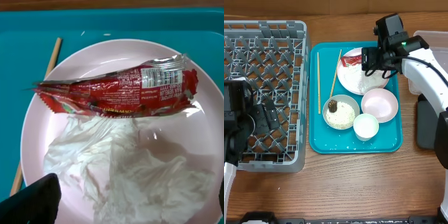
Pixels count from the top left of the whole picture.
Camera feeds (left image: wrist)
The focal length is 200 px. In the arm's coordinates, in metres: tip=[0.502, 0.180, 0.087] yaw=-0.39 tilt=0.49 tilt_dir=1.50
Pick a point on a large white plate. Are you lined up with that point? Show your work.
Large white plate: at (219, 134)
Where the gripper would land: (153, 157)
Error right in the picture: about 0.053 m
Error up in the picture: about 0.019 m
Picture right, in the arm's axes = (cos(yaw), sin(yaw)) = (cos(-0.39), sin(-0.39)) = (0.925, -0.380)
Picture up, in the arm's axes = (-sin(yaw), cos(yaw)) = (0.380, 0.925)
Move = error right * picture right + error up * picture up = 0.053 * (0.925, -0.380) + 0.019 * (0.380, 0.925) = (0.056, -0.003) m
Goal = tip + move = (0.502, 0.180) + (0.056, -0.003) = (0.558, 0.177) m
Distance to move = sqrt(0.056^2 + (-0.003)^2) = 0.056 m
Lined up (within 0.02 m)? 0.056 >= 0.02, so no
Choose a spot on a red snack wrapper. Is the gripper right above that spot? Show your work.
Red snack wrapper: at (122, 93)
Where the gripper would land: (153, 157)
Error right in the picture: about -0.022 m
Error up in the picture: about 0.051 m
Picture right, in the arm's axes = (cos(yaw), sin(yaw)) = (cos(-0.39), sin(-0.39)) = (0.925, -0.380)
Picture up, in the arm's axes = (-sin(yaw), cos(yaw)) = (0.380, 0.925)
Move = error right * picture right + error up * picture up = -0.022 * (0.925, -0.380) + 0.051 * (0.380, 0.925) = (-0.001, 0.056) m
Goal = tip + move = (0.502, 0.180) + (-0.001, 0.056) = (0.501, 0.236) m
Distance to move = sqrt((-0.001)^2 + 0.056^2) = 0.056 m
Lined up (within 0.02 m)? 0.056 >= 0.02, so no
